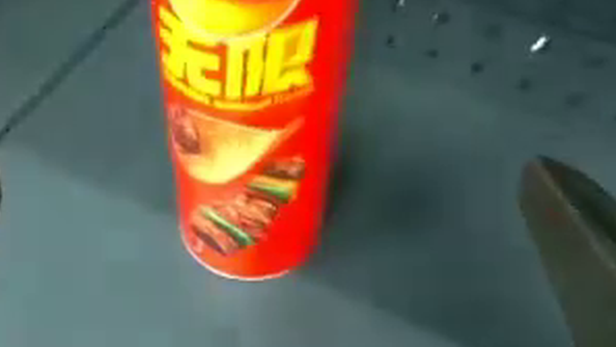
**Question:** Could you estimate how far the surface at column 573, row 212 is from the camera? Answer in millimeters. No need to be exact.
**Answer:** About 113 millimeters.

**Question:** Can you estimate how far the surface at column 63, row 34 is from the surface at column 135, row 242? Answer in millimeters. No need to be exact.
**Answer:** About 160 millimeters.

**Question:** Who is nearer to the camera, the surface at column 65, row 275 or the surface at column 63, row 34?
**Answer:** The surface at column 65, row 275.

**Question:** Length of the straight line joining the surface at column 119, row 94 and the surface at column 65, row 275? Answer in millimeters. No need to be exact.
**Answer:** About 116 millimeters.

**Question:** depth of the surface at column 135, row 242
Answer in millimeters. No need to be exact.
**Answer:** About 306 millimeters.

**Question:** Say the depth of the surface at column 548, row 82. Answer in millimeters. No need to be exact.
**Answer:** About 361 millimeters.

